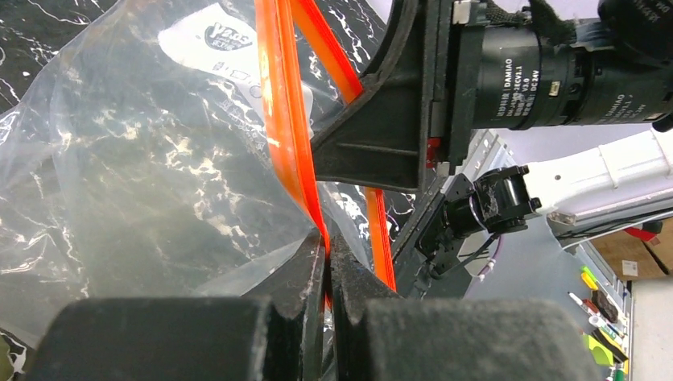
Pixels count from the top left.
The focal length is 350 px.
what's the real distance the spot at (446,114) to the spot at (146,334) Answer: 18.0 cm
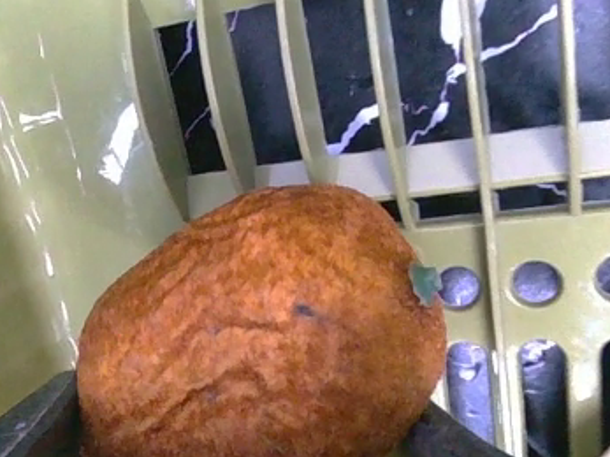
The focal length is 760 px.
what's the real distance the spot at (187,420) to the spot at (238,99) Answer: 7.4 cm
